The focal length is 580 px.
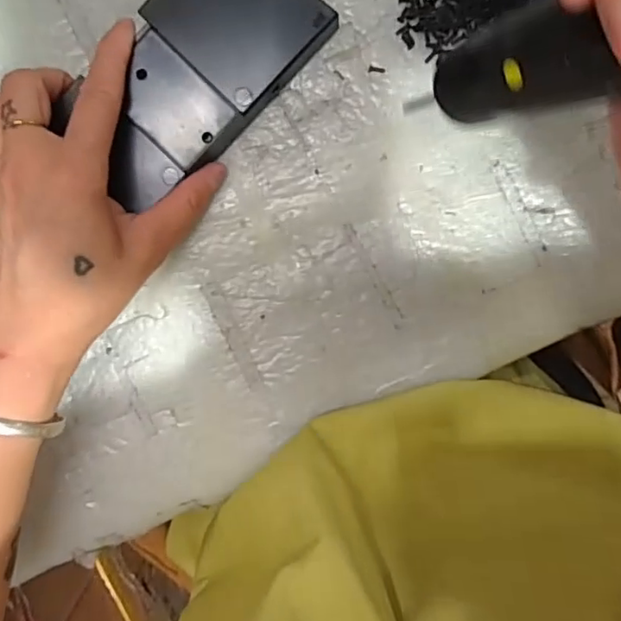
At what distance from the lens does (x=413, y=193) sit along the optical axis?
295 mm

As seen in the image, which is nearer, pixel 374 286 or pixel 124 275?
pixel 124 275

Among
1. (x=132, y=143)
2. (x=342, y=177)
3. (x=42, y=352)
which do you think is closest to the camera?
(x=42, y=352)

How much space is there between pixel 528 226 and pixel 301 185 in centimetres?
11.3

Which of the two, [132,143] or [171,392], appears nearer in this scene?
[132,143]

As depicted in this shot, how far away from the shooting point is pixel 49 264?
0.233 m

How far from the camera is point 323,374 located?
308 mm

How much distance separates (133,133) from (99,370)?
12.8 cm

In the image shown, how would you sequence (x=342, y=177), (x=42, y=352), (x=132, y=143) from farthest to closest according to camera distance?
1. (x=342, y=177)
2. (x=132, y=143)
3. (x=42, y=352)

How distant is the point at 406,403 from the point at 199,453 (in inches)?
4.36

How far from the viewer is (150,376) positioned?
308 millimetres

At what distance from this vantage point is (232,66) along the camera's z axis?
267 mm

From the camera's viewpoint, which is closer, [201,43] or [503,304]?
[201,43]

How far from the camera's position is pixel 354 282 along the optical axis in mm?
301

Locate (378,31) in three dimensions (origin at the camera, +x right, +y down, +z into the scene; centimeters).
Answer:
(3.3, -14.0, 28.2)

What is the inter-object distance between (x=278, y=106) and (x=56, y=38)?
0.121 m

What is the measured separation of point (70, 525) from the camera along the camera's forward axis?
323mm

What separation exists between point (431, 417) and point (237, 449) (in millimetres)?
100

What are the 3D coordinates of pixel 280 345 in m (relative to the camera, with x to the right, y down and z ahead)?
(-0.017, 0.016, 0.308)

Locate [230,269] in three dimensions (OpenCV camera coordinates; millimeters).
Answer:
(-43, -23, 302)

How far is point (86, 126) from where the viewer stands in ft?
0.768

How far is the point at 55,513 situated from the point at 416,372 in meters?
0.209

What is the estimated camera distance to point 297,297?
30.4cm
